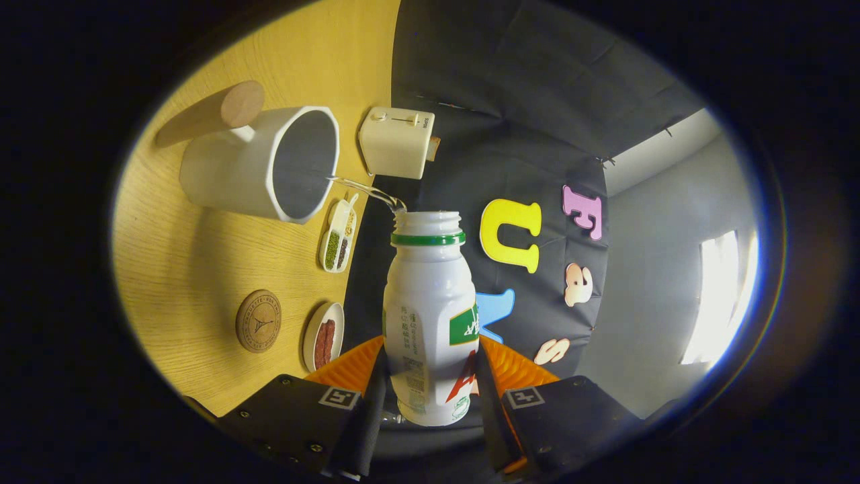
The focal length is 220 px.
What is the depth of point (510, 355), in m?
0.10
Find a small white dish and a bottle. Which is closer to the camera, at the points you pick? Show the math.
Small white dish: pixel (330, 311), depth ~ 39.2 cm
Bottle: pixel (431, 327), depth ~ 9.4 cm
Depths: 9.4 < 39.2
Closer to the camera: bottle
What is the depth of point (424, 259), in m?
0.10
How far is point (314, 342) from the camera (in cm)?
29.7
